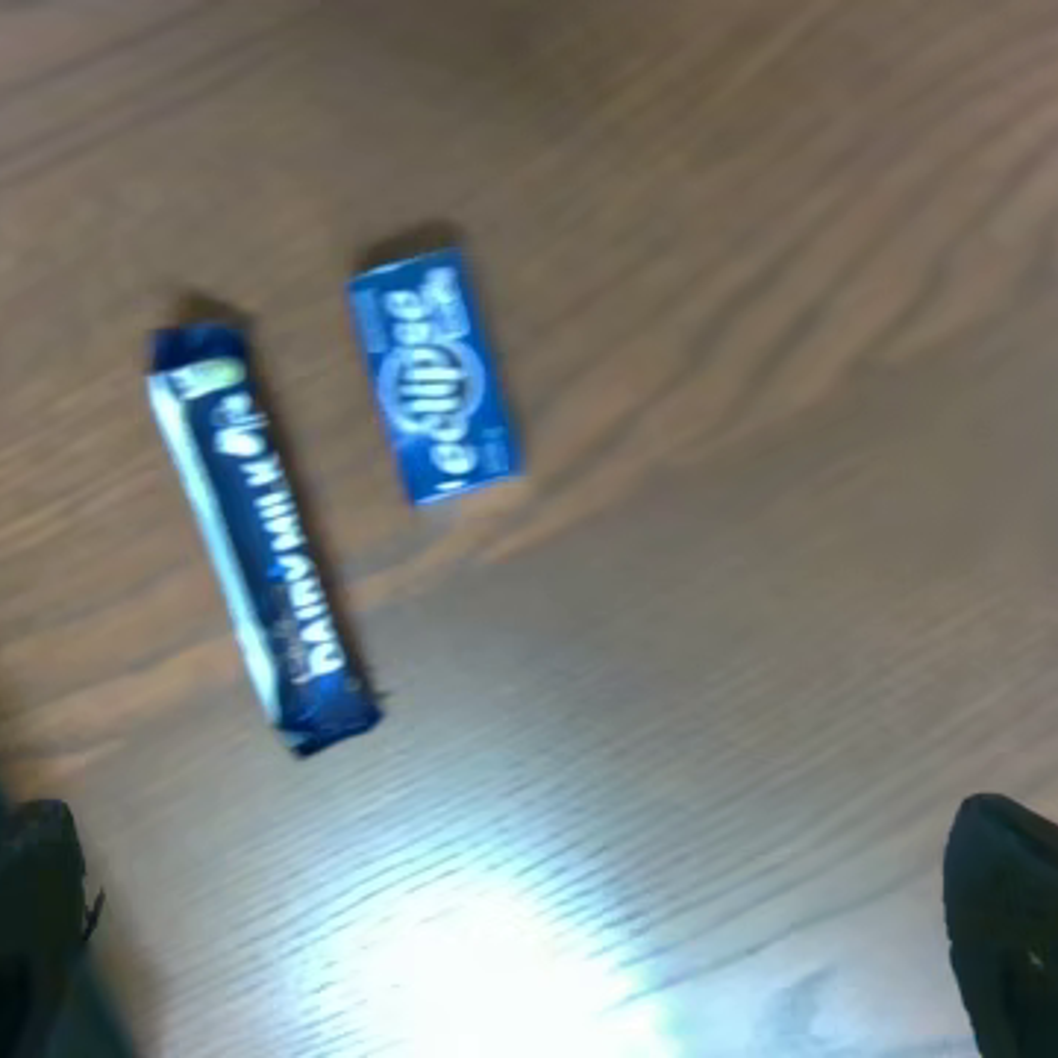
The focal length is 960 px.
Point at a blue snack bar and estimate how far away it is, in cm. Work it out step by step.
Position in the image: (304, 671)
Endpoints: (182, 327), (331, 742)
Apparent span = sqrt((331 - 182)**2 + (742 - 327)**2) = 441 px
Physical span ~ 14.4 cm
Distance from the camera = focal length * physical span / apparent span = 960 * 14.4 / 441 = 31.3 cm
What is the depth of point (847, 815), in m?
0.33
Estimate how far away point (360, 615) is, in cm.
33.3
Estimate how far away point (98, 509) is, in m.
0.34
